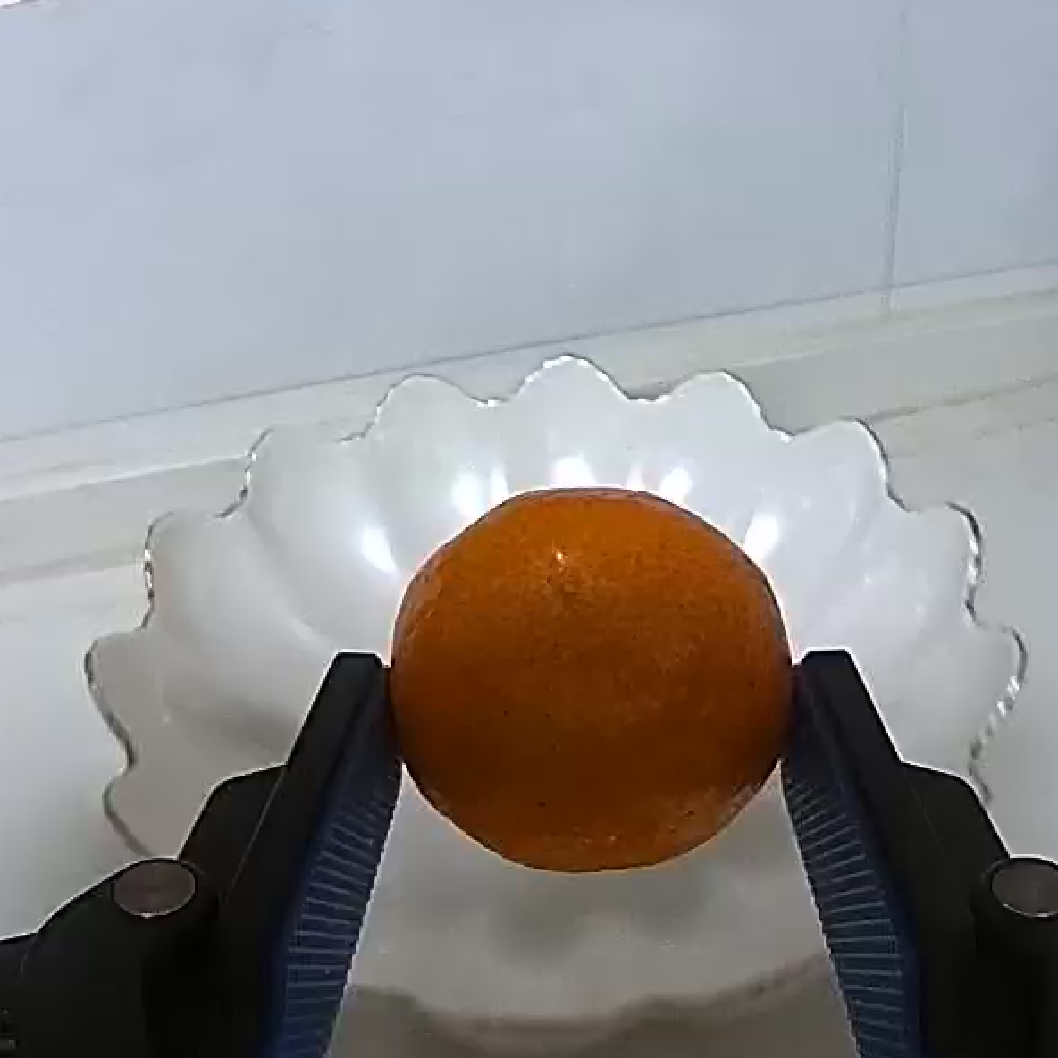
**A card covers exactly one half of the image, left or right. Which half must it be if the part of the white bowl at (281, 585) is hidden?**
left

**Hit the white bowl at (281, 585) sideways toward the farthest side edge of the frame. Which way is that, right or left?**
right

